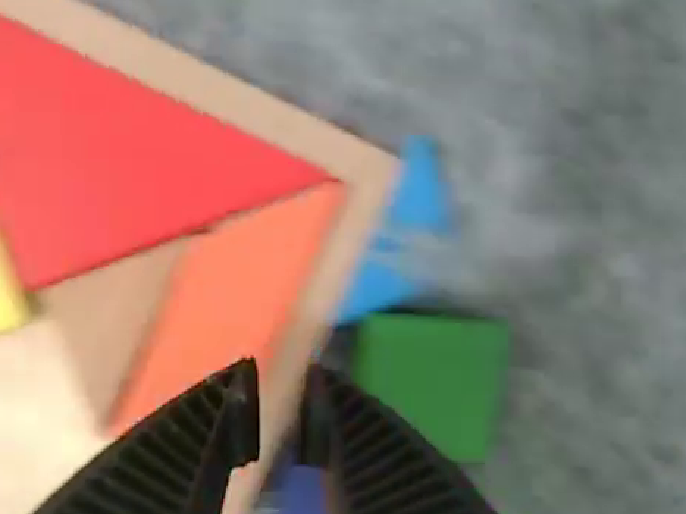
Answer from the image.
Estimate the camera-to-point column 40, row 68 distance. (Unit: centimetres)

That's 13.7 cm.

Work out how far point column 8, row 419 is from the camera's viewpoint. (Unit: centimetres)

Maybe 14.5 cm.

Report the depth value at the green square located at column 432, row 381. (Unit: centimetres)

Close to 16.1 cm.

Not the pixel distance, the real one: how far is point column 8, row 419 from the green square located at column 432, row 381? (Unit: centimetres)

My estimate is 9.8 cm.

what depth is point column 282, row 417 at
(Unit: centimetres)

About 15.5 cm from the camera.

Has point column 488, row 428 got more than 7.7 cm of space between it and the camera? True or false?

true

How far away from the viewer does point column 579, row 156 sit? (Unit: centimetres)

Depth: 17.6 cm.

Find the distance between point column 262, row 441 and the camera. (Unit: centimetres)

Somewhere near 15.2 cm.

